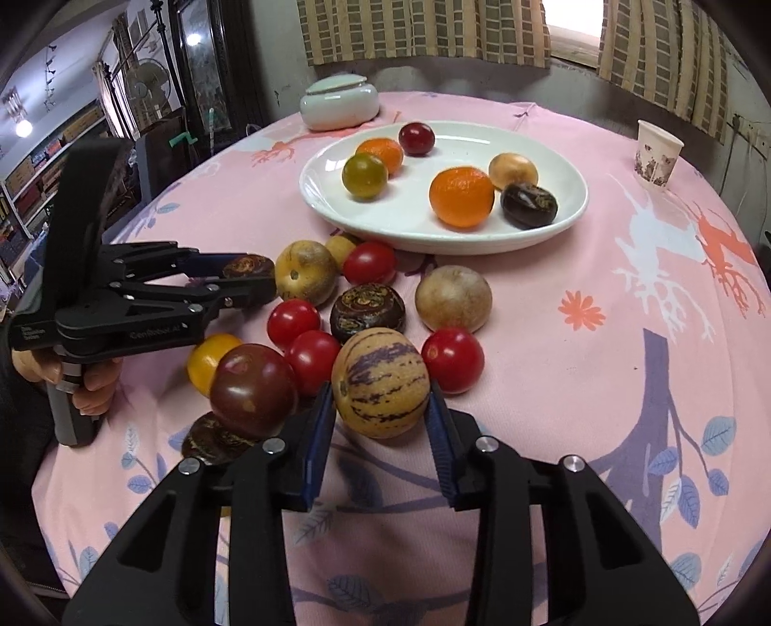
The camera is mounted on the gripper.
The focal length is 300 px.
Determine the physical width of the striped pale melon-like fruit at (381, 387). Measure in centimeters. about 4 centimeters
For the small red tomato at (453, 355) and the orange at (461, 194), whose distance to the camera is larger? the orange
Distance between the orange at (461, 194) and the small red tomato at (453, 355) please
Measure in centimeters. about 11 centimeters
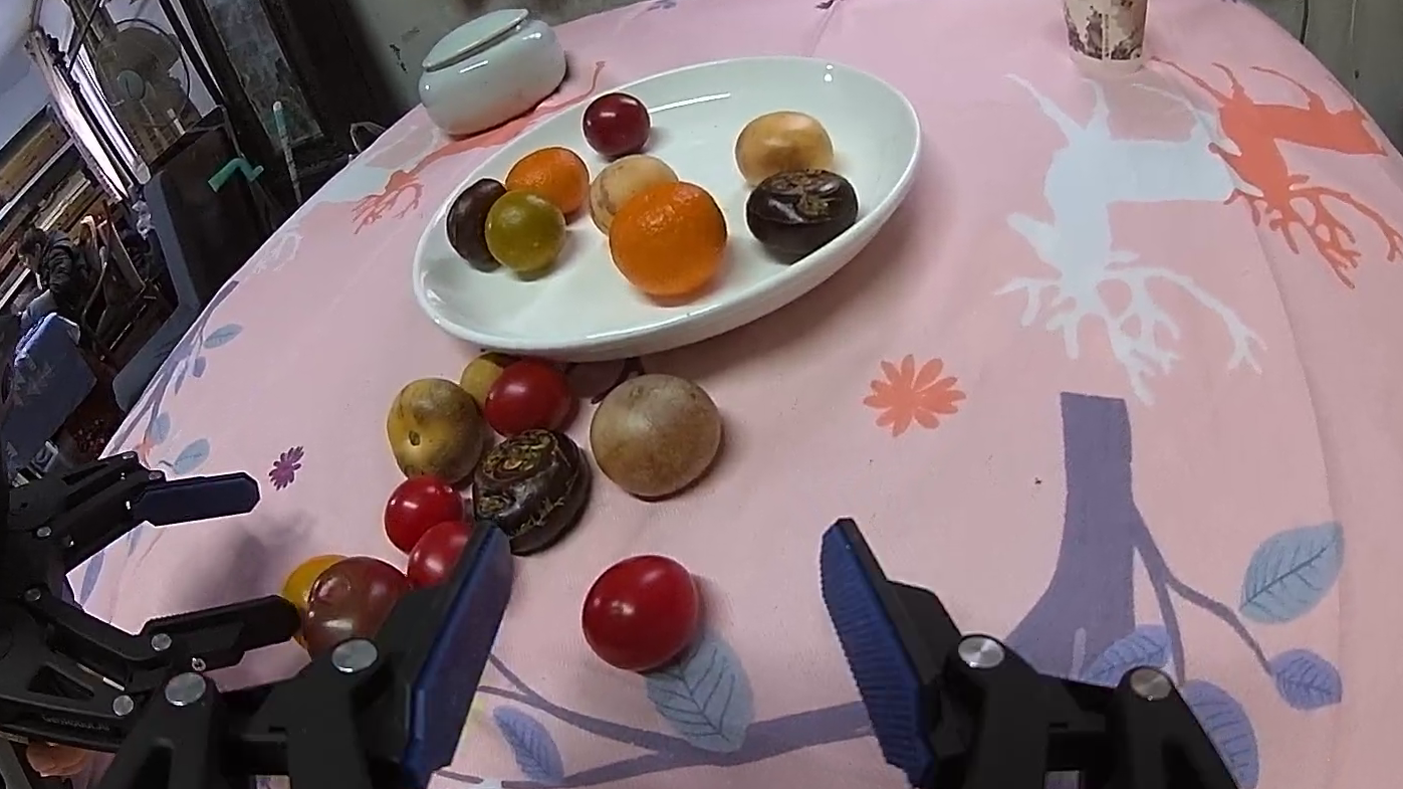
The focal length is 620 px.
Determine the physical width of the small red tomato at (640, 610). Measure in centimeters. about 3 centimeters
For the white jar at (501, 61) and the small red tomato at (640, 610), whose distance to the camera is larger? the white jar
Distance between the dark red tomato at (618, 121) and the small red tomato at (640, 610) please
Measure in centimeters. about 28 centimeters
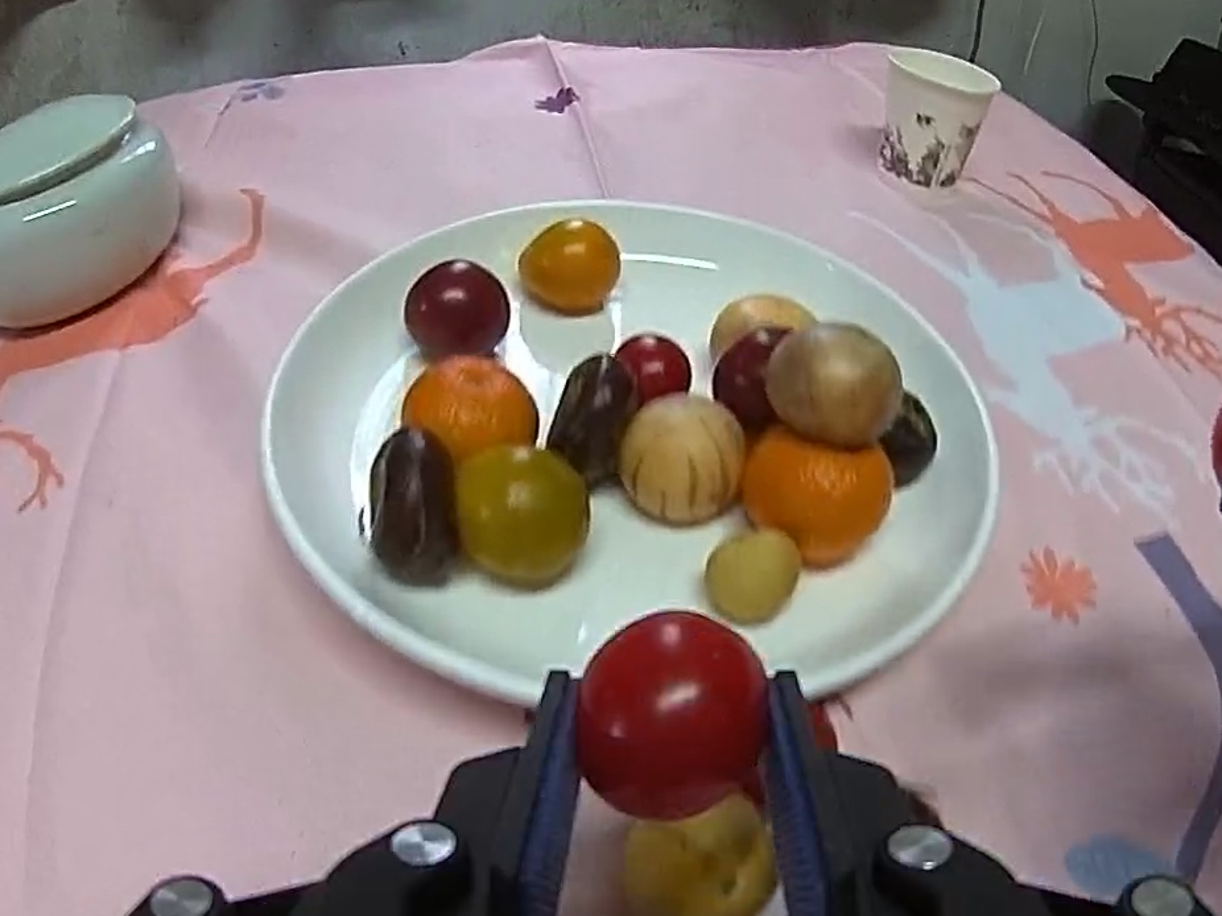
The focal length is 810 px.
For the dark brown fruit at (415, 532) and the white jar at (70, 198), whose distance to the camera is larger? the white jar
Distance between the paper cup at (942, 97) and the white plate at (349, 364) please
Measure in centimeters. about 36 centimeters
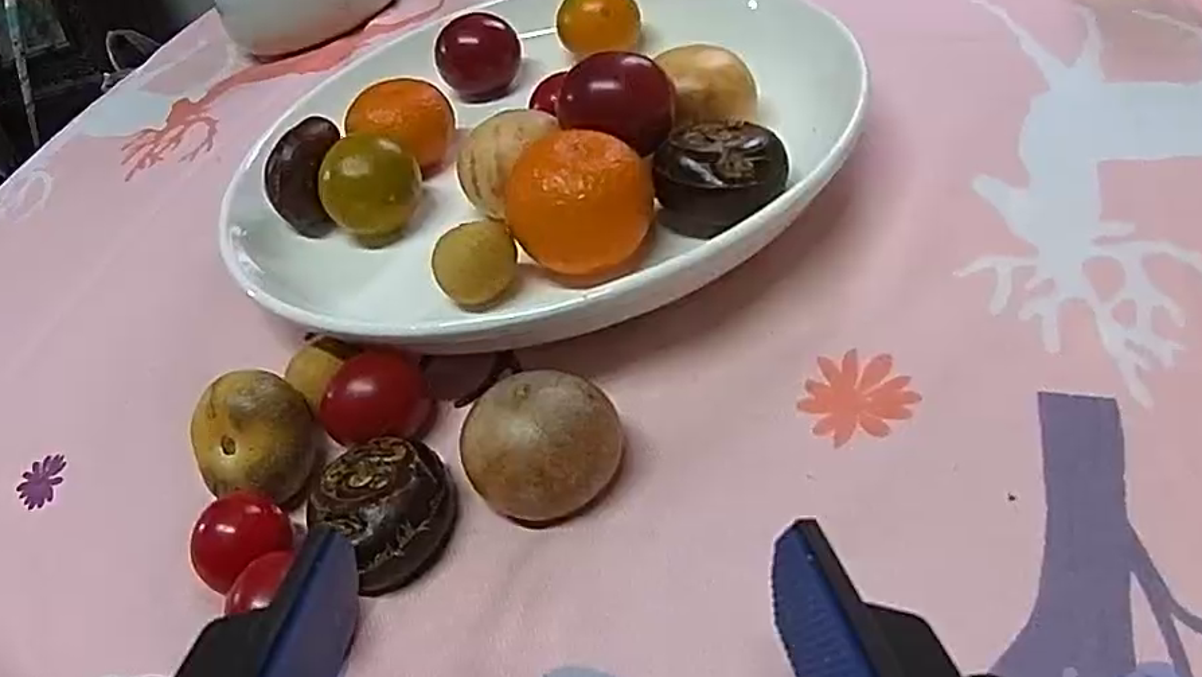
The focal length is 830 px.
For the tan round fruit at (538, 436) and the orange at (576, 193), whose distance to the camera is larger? the orange
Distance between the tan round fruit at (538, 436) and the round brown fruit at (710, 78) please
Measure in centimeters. about 16 centimeters
